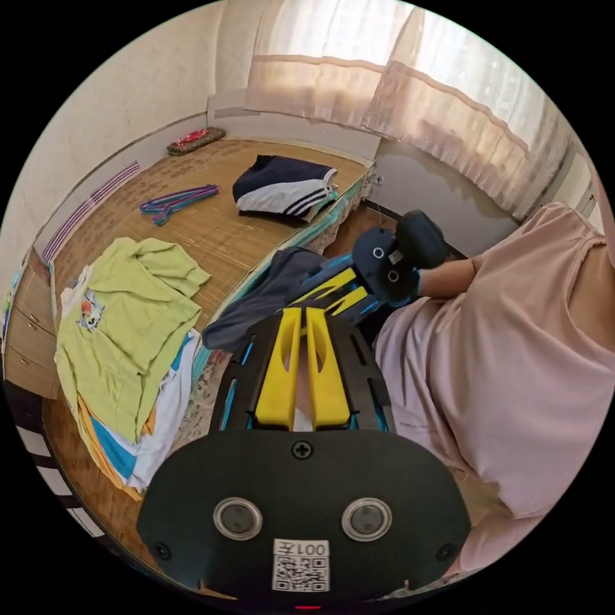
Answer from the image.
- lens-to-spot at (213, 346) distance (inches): 12
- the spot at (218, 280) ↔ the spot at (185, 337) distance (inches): 7
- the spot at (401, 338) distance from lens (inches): 12
